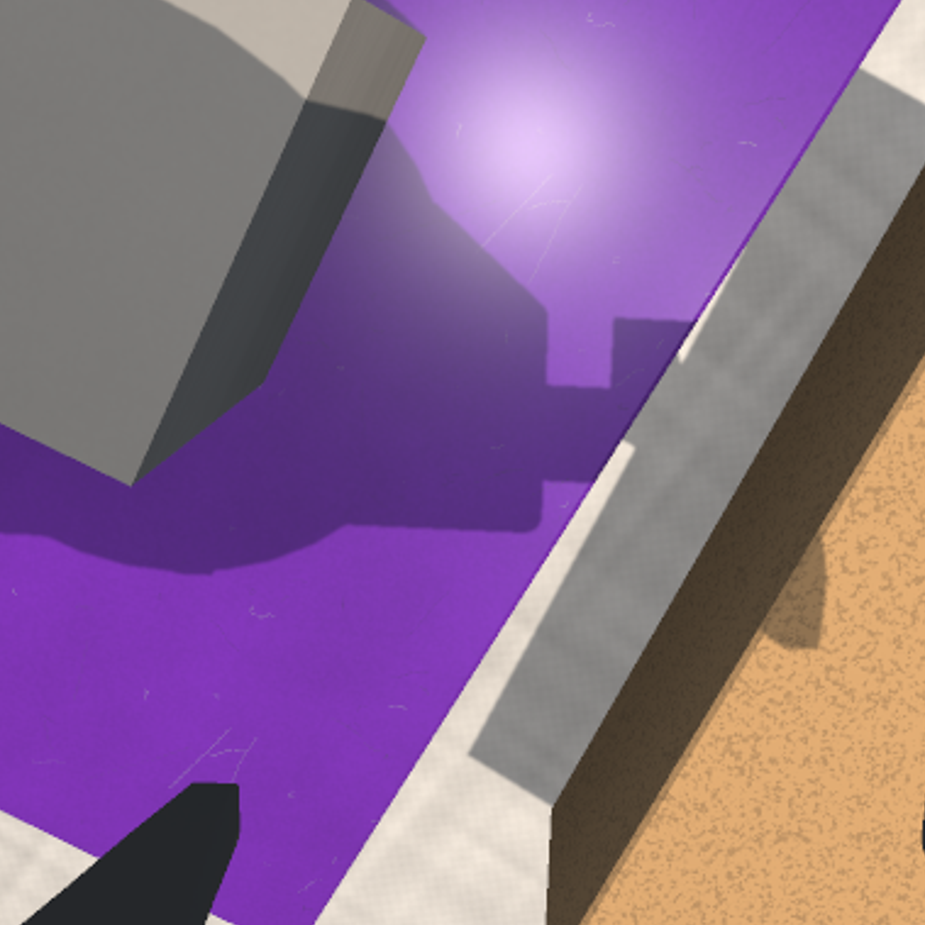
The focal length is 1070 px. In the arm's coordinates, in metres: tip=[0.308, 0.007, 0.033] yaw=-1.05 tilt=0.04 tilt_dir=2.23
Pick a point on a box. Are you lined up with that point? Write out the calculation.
Box: pixel (411, 345)
Where the gripper would land: (585, 549)
Error right in the image ≈ -0.025 m
Error up in the image ≈ 0.043 m
Image right, in the arm's axes = (cos(yaw), sin(yaw)) = (cos(-1.05), sin(-1.05)) = (0.498, -0.867)
Image up, in the arm's axes = (-sin(yaw), cos(yaw)) = (0.867, 0.498)
Move = error right × image right + error up × image up = -0.025 × (0.498, -0.867) + 0.043 × (0.867, 0.498) = (0.025, 0.043) m
New position = tip + move = (0.308, 0.007) + (0.025, 0.043) = (0.333, 0.050) m
Length of the move = √(0.025² + 0.043²) = 0.050 m
Lined up (within 0.02 m)? 0.050 ≥ 0.02, so no
